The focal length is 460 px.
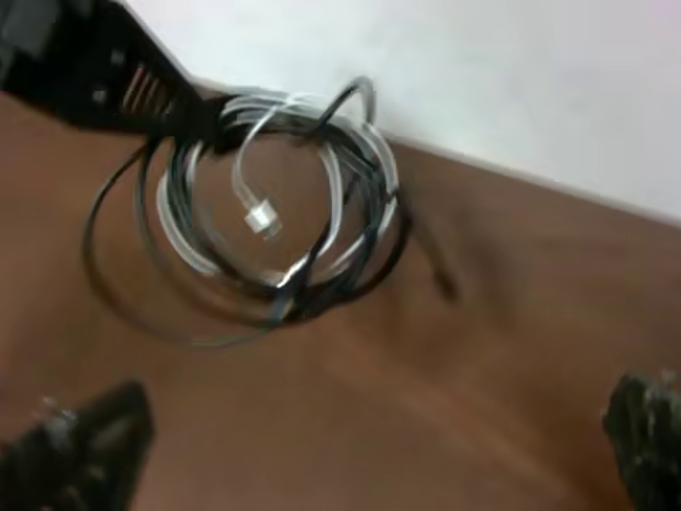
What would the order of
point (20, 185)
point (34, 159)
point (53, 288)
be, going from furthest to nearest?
point (34, 159) > point (20, 185) > point (53, 288)

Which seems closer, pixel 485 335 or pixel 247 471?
pixel 247 471

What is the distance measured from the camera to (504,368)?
405 mm

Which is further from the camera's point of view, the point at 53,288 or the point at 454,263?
the point at 53,288

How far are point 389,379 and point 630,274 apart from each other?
27.2cm

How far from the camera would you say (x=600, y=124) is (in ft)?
1.580

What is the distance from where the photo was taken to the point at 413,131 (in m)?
0.644

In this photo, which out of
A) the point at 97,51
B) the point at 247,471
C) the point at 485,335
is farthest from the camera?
the point at 485,335

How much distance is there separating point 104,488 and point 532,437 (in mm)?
355

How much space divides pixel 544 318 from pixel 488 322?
0.175ft

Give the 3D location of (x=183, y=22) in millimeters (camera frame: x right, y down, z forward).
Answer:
(-266, -398, 796)

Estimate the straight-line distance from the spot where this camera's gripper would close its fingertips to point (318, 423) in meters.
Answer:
0.322

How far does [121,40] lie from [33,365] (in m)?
0.388

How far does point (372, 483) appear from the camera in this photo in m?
0.357

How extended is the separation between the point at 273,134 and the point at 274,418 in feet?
0.807

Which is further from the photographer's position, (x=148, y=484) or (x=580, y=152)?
(x=580, y=152)

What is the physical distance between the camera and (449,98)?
57.6cm

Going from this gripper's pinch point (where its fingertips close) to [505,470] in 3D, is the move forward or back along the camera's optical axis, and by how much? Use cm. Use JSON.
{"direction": "forward", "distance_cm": 25.3}

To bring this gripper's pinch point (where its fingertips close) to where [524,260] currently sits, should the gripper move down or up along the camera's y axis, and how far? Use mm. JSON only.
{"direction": "up", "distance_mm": 29}

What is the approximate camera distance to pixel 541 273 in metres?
0.470

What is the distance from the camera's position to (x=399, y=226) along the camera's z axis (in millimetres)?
546

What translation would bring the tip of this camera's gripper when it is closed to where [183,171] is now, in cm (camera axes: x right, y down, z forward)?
(-9.5, -8.3, 17.5)

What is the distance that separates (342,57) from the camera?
2.087ft

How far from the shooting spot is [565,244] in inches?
19.37

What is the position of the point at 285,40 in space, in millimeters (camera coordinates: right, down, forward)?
(-79, -317, 681)

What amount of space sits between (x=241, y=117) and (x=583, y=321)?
35.6 centimetres

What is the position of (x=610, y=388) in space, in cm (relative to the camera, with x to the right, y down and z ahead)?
(23.1, 11.3, 37.8)
